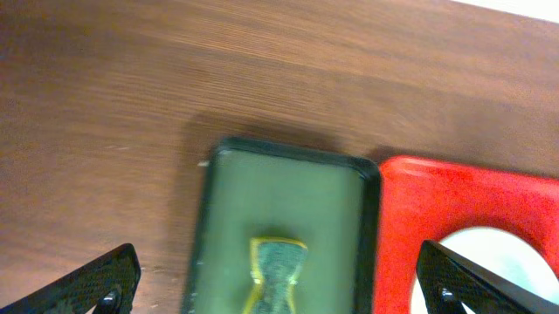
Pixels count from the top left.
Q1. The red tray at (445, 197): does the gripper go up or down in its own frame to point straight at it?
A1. down

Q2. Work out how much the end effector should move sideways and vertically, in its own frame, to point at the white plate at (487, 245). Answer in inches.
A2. 9.9 inches right, 6.8 inches down

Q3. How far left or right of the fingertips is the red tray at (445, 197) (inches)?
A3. 8.1 inches right

